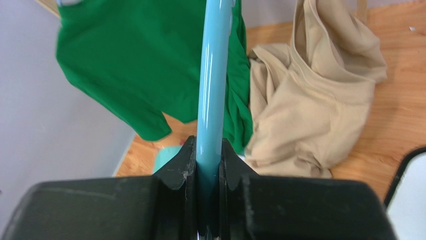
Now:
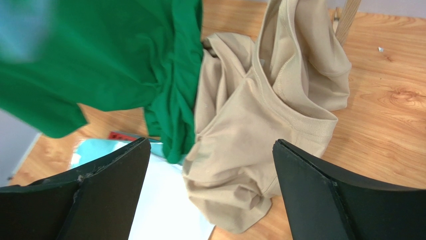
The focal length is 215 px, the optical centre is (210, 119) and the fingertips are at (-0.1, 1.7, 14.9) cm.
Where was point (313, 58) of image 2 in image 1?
[342, 40]
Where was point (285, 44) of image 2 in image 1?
[314, 32]
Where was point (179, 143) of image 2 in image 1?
[240, 134]
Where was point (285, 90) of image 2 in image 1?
[322, 66]
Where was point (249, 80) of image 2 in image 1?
[291, 72]
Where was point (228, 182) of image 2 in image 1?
[286, 158]
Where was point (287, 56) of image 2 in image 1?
[317, 40]
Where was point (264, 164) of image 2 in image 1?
[317, 137]
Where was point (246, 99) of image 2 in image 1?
[291, 86]
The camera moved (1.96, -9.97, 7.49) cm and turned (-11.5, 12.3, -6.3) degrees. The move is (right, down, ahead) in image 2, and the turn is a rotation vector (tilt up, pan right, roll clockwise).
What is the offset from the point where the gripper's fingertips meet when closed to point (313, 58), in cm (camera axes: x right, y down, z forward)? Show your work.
Same point in image 1: (342, 40)
Lens distortion: small
With the camera's turn undone = (342, 40) rotated by (11.5, -12.3, 6.3) degrees = (303, 11)
Parallax in y = 11 - 58 = -47 px
Pixels from centre = 11 - 119 = -108 px
Depth = (focal length * move down - pixels from centre * move ahead) / parallax = (215 * (-9.97) - (-108) * 7.49) / (-47) = (-2143.55 - (-808.92)) / (-47) = -1334.63 / (-47) = 28.4 cm
Right of the camera = (x - centre x) * depth / focal length = (313 - 210) * 28.4 / 215 = 13.6 cm
Down from the camera = (y - centre y) * depth / focal length = (58 - 119) * 28.4 / 215 = -8.1 cm
Offset = (right, down, depth) - fingertips = (13.6, -8.1, 28.4) - (-0.1, 1.7, 14.9) = (13.7, -9.8, 13.5) cm
Would the fingertips close on that exact spot? no
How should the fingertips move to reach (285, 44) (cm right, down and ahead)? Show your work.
Same point in image 1: (314, 32)
Lens distortion: small
With the camera's turn undone = (314, 32) rotated by (11.5, -12.3, 6.3) degrees = (280, -3)
Parallax in y = -3 - 44 = -47 px
Pixels from centre = -3 - 119 = -122 px
Depth = (focal length * move down - pixels from centre * move ahead) / parallax = (215 * (-9.97) - (-122) * 7.49) / (-47) = (-2143.55 - (-913.78)) / (-47) = -1229.77 / (-47) = 26.2 cm
Right of the camera = (x - centre x) * depth / focal length = (285 - 210) * 26.2 / 215 = 9.1 cm
Down from the camera = (y - centre y) * depth / focal length = (44 - 119) * 26.2 / 215 = -9.1 cm
Offset = (right, down, depth) - fingertips = (9.1, -9.1, 26.2) - (-0.1, 1.7, 14.9) = (9.2, -10.8, 11.3) cm
Would the fingertips close on that exact spot? no
